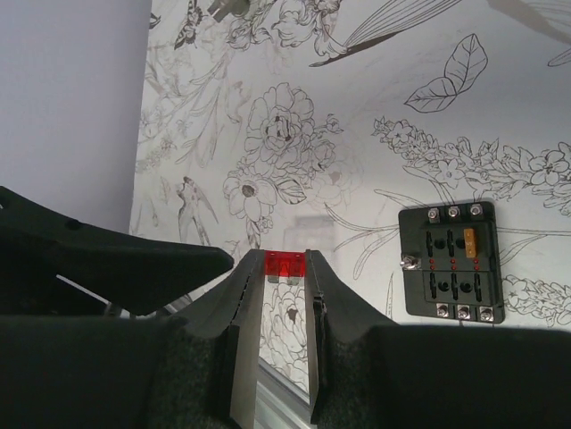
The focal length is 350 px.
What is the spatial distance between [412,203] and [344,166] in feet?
0.24

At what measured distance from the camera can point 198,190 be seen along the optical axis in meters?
0.50

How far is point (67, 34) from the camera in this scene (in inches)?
21.76

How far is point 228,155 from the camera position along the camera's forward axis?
452 mm

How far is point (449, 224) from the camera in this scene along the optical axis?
0.25 meters

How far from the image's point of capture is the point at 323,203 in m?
0.35

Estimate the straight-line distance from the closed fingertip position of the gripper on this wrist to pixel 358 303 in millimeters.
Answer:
64

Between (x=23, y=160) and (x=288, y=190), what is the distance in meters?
0.46

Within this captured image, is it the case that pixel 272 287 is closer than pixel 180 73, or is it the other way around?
pixel 272 287

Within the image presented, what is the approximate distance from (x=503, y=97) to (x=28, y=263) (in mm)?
303

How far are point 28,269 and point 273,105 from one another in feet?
0.96

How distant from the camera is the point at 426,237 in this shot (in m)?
0.26

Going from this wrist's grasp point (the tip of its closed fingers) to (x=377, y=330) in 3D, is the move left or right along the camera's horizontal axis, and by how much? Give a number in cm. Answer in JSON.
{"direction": "right", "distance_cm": 1.6}

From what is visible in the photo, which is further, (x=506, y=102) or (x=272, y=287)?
(x=272, y=287)

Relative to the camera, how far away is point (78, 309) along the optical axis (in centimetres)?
19.2

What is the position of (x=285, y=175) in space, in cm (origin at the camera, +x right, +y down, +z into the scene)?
(-0.3, -4.5, 38.2)

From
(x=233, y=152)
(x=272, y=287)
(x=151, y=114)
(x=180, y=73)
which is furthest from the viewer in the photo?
(x=151, y=114)

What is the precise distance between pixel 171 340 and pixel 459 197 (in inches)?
10.47

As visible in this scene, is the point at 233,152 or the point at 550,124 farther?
the point at 233,152

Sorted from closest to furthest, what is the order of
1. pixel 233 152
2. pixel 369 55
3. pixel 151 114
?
1. pixel 369 55
2. pixel 233 152
3. pixel 151 114

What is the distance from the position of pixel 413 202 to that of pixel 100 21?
0.59 m

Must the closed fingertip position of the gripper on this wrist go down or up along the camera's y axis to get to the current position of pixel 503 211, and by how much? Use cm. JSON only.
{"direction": "up", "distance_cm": 2.2}

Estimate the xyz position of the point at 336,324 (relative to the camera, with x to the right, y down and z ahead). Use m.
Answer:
(0.010, 0.023, 0.073)

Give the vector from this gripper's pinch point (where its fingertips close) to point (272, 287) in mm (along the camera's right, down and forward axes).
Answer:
(-12, 62, 250)

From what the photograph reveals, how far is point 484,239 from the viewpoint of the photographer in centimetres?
23.2

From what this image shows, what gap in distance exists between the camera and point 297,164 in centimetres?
37.1

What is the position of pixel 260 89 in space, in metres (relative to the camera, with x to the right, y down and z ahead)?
(-0.033, -0.148, 0.409)
